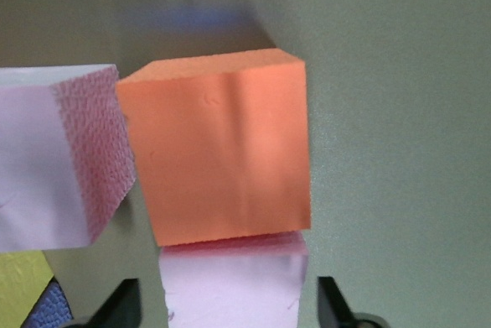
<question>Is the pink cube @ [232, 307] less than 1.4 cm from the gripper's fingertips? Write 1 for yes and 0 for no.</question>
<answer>0</answer>
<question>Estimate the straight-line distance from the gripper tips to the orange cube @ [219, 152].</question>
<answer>It measures 8.5 cm.</answer>
